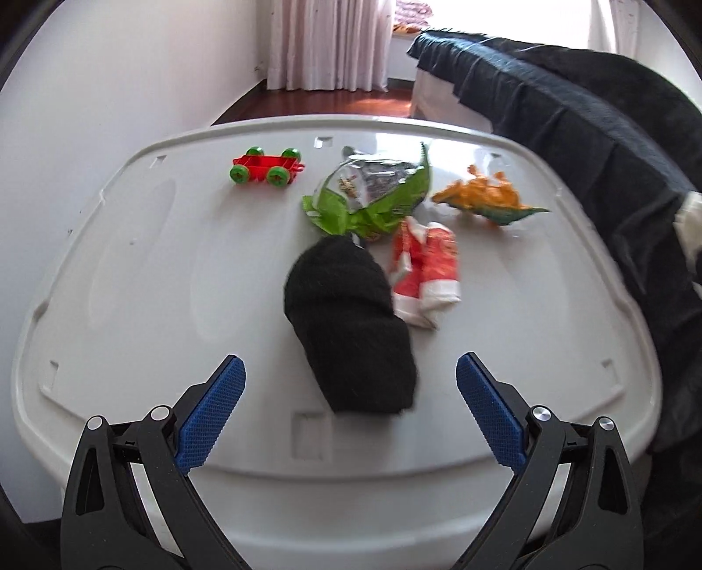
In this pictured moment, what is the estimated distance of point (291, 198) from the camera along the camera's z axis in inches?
8.59

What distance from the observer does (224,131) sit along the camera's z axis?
29.5 centimetres

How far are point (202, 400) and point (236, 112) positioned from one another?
157.7 centimetres

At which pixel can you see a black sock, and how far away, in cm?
(351, 329), 10.5 cm

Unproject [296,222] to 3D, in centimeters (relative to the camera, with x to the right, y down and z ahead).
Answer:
(-4.4, -4.7, 20.1)

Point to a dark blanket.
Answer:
(592, 154)

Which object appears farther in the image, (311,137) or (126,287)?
(311,137)

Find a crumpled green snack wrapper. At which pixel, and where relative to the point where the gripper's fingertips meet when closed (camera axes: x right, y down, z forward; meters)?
(373, 193), offset (0.014, -0.097, 0.046)

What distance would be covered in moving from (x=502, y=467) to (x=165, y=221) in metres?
0.313

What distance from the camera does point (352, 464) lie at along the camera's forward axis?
0.108 m

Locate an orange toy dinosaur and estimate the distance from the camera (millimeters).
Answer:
[487, 197], 193 millimeters

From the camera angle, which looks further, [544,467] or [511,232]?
[511,232]

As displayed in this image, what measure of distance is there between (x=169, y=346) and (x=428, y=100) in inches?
49.07

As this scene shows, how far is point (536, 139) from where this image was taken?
314 millimetres

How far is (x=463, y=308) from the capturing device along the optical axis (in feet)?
0.540

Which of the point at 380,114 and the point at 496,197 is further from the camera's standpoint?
the point at 380,114

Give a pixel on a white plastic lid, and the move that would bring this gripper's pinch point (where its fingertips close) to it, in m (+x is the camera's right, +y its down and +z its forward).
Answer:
[131, 272], offset (-0.180, -0.045, 0.034)

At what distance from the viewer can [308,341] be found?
4.35 inches

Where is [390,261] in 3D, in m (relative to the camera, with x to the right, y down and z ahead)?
(0.026, -0.015, 0.183)

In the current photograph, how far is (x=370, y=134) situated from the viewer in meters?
0.296

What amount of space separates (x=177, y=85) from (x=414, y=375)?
1.110 meters

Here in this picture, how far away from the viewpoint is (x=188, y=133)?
0.961 feet
